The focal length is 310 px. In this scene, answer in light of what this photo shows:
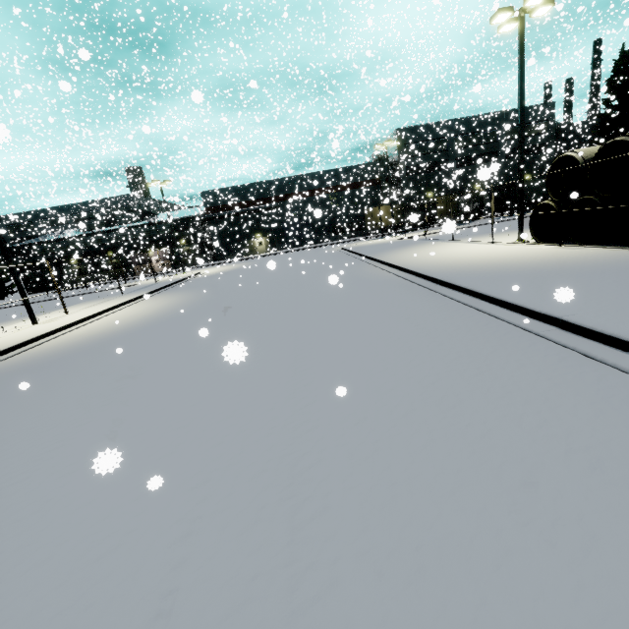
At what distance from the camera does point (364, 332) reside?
24.1 ft

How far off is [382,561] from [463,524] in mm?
725

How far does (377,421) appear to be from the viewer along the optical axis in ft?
13.2

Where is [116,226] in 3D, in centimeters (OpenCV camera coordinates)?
(-3265, -1450, 5184)

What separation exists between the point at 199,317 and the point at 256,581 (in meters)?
10.7

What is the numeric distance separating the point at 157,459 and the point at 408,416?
3.25 meters

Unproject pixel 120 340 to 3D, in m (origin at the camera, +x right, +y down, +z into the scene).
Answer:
(-6.59, 0.88, 10.68)

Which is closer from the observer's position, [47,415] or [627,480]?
[627,480]

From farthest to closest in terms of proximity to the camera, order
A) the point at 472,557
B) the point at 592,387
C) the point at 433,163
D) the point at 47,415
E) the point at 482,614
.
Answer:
the point at 433,163 → the point at 47,415 → the point at 592,387 → the point at 472,557 → the point at 482,614

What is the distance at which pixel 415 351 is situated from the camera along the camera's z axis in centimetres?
589

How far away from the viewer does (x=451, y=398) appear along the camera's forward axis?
4.23 m

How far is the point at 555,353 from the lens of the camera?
4.95m

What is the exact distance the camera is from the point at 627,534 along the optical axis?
7.42ft

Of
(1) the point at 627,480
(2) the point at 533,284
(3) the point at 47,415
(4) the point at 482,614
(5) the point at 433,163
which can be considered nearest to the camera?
(4) the point at 482,614

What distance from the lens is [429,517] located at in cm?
264

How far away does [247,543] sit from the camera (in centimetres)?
270

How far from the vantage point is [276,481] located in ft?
10.9

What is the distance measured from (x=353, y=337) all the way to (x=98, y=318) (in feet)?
47.9

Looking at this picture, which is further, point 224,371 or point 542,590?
point 224,371

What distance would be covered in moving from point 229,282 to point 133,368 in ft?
48.1

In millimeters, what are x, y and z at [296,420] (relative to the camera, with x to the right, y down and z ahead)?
(-251, 1458, 4340)

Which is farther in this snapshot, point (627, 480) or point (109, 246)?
point (109, 246)

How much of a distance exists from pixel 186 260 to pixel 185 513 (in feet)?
175
